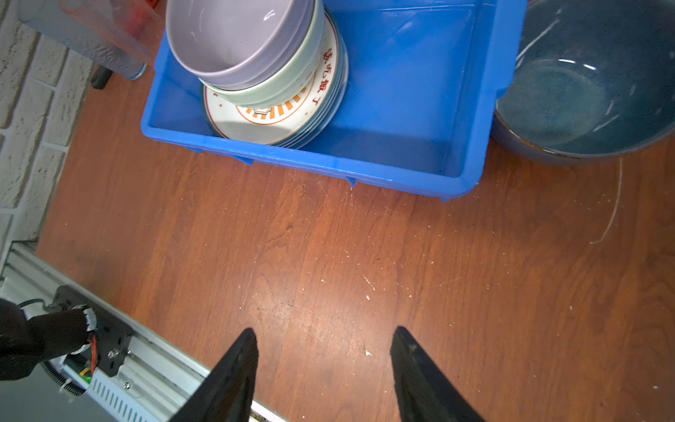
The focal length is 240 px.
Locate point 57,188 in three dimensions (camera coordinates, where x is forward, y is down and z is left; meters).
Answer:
(0.506, -0.034, 0.572)

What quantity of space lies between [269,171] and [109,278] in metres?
0.35

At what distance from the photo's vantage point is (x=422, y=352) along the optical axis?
7.7 centimetres

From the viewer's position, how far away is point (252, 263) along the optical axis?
12.96 inches

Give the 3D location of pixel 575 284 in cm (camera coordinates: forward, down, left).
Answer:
(21.9, 6.9, -23.4)

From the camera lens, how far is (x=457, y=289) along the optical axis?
0.25 meters

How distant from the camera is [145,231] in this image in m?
0.40

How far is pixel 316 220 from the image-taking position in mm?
308

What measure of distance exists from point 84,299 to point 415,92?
0.62 metres

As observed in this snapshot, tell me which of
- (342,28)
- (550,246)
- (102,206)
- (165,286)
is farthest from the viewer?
(102,206)

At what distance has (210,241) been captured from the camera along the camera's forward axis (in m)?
0.36

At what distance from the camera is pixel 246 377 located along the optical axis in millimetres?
78

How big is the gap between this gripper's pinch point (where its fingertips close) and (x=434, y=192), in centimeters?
13.7

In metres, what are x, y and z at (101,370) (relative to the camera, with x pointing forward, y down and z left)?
(0.385, 0.253, 0.363)

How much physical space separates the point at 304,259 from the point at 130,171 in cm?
37.8

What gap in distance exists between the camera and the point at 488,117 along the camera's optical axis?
0.560 ft

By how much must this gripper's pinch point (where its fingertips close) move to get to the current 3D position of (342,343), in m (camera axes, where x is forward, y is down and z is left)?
(0.182, 0.101, -0.023)

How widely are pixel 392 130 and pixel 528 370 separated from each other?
262 millimetres

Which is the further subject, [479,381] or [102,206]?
[102,206]

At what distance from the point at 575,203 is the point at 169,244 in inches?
20.42

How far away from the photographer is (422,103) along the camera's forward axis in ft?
0.92

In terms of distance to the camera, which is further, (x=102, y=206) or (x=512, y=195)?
(x=102, y=206)

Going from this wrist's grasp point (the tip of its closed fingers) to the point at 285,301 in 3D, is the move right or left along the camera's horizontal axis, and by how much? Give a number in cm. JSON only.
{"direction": "left", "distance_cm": 4.8}

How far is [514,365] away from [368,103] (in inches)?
11.90

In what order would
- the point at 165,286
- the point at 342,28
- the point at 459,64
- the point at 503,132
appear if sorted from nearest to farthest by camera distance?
the point at 503,132 < the point at 459,64 < the point at 342,28 < the point at 165,286

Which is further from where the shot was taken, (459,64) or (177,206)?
(177,206)

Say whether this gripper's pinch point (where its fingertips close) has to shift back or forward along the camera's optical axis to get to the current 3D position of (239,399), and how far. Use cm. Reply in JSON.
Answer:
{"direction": "back", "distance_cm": 2.0}
